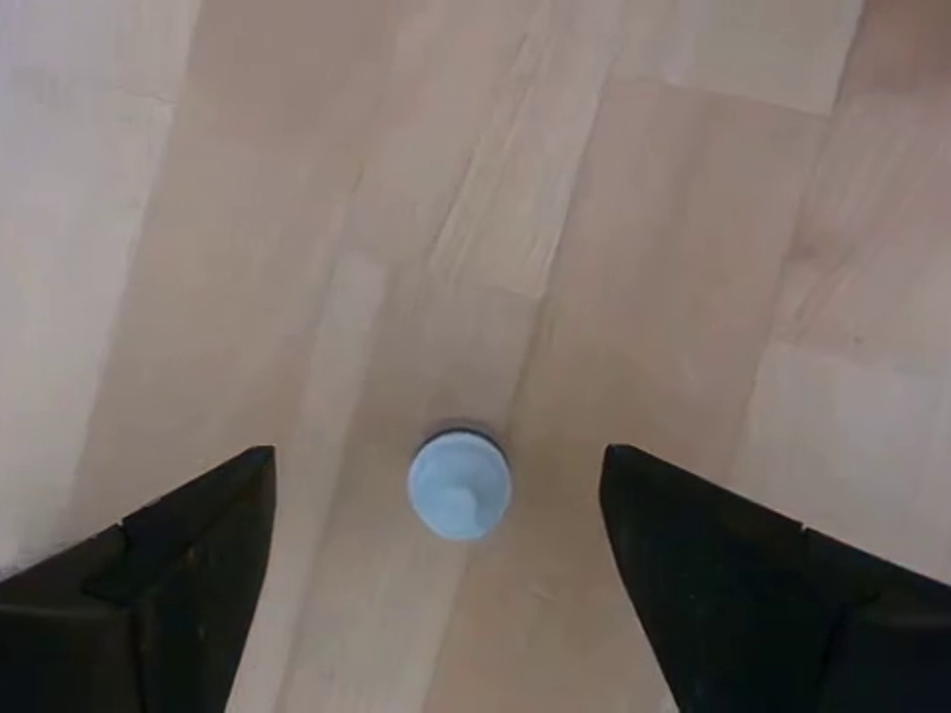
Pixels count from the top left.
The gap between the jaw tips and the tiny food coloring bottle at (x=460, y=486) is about 0.4 cm.
